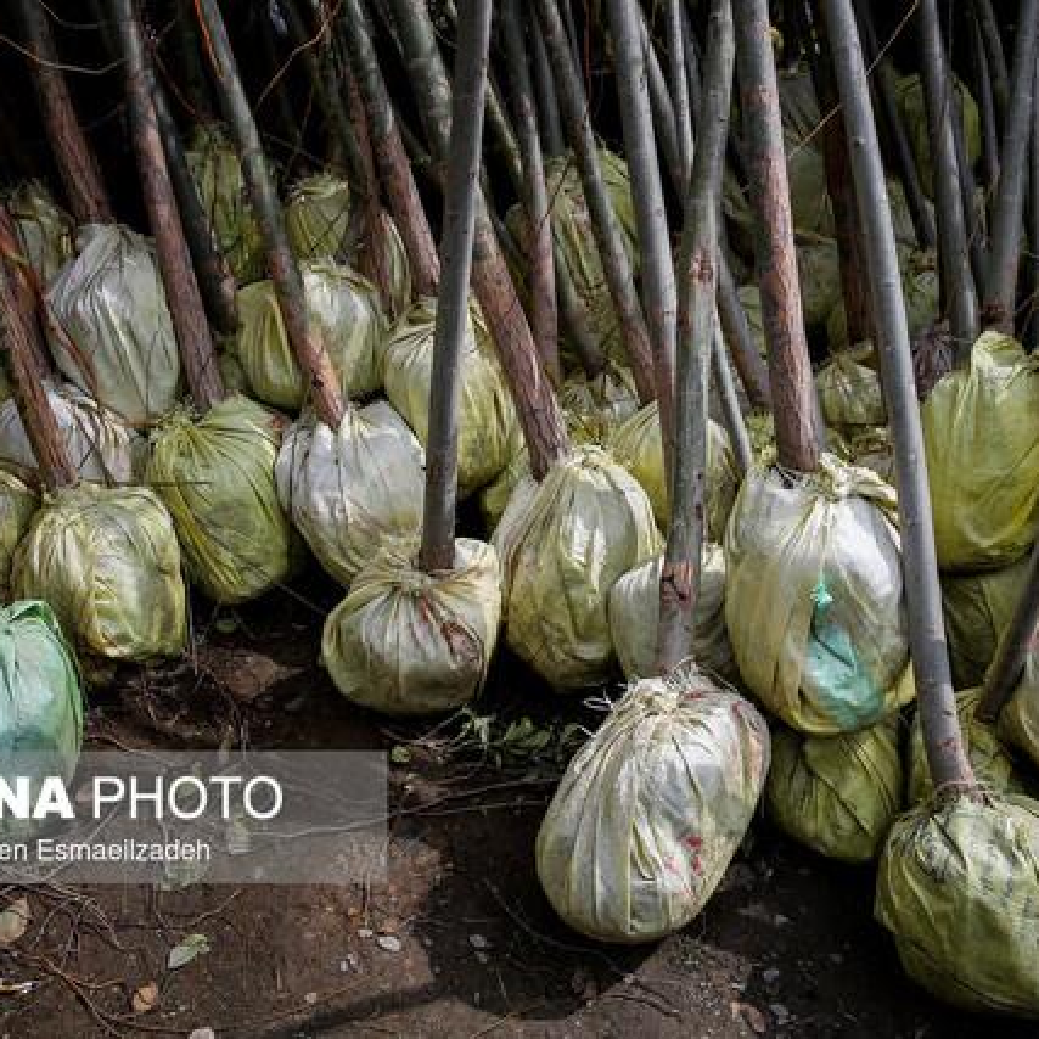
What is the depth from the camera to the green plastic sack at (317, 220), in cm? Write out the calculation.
Opposite edges: (317, 172), (317, 259)
Physical size across the line of sight ≈ 21.1 cm
Size in pixels = 259 - 172 = 87 px
Focal length ≈ 1370 px
Depth = focal length · physical size / size in pixels = 1370 · 21.1 / 87 = 332.3 cm
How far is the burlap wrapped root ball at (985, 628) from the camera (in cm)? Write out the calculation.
Opposite edges: (978, 571), (977, 685)
Physical size across the line of sight ≈ 22.2 cm
Size in pixels = √((978 - 977)² + (685 - 571)²) = 114 px
Depth = focal length · physical size / size in pixels = 1370 · 22.2 / 114 = 266.8 cm
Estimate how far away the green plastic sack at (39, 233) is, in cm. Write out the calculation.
Opposite edges: (15, 186), (48, 285)
Physical size across the line of sight ≈ 25.0 cm
Size in pixels = √((48 - 15)² + (285 - 186)²) = 104 px
Depth = focal length · physical size / size in pixels = 1370 · 25.0 / 104 = 329.3 cm
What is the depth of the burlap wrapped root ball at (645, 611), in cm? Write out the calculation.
Opposite edges: (711, 542), (712, 671)
Physical size across the line of sight ≈ 24.2 cm
Size in pixels = √((712 - 711)² + (671 - 542)²) = 129 px
Depth = focal length · physical size / size in pixels = 1370 · 24.2 / 129 = 257.0 cm
